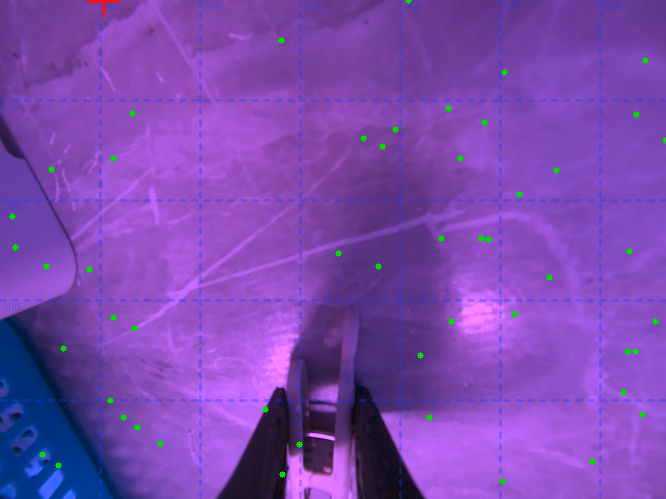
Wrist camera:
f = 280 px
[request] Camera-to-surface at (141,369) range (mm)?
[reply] 112 millimetres
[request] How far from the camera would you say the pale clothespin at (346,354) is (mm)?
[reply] 89 millimetres
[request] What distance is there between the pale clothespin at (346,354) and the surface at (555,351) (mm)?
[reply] 59 millimetres
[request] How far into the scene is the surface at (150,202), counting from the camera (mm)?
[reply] 90 millimetres
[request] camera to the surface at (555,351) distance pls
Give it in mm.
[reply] 83 millimetres
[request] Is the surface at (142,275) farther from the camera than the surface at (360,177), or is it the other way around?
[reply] The surface at (142,275)
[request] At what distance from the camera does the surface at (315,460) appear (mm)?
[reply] 95 millimetres
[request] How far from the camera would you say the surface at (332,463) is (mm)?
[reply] 94 millimetres
